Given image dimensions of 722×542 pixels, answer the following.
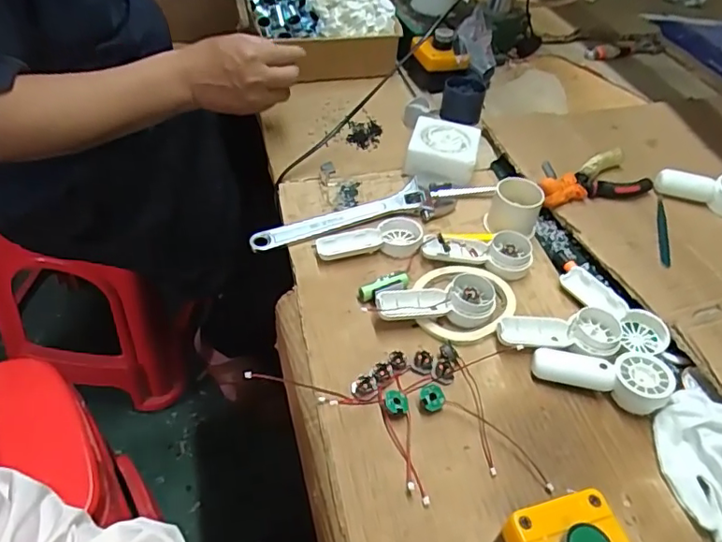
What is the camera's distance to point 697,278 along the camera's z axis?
1.892 ft

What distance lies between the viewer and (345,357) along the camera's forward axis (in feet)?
1.586

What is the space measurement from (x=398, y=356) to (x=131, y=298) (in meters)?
0.706

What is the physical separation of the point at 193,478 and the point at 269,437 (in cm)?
17.2

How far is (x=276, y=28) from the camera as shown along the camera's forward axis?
75.7 cm

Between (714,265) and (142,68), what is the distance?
2.166 feet

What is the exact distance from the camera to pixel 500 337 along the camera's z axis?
1.623ft

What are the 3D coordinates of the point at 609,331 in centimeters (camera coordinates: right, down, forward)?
(22.7, 5.5, 50.2)

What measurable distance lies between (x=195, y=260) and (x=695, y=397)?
2.229 feet

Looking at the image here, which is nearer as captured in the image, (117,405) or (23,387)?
(23,387)

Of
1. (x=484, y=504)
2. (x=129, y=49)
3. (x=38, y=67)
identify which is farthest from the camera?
(x=129, y=49)

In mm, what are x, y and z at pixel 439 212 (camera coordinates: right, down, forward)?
(89, -67, 620)

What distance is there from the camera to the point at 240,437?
3.806ft

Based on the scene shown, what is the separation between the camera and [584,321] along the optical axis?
1.667ft

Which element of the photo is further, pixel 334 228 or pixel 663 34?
pixel 663 34

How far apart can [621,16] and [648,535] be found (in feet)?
3.796

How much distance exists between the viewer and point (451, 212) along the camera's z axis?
2.052 feet

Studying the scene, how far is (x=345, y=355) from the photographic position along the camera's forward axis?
486mm

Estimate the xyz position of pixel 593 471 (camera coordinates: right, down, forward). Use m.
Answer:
(0.180, 0.155, 0.431)

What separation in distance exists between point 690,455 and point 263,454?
0.880 metres

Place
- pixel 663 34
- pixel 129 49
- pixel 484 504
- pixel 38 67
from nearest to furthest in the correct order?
pixel 484 504
pixel 38 67
pixel 129 49
pixel 663 34

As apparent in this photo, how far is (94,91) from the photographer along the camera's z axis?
617mm
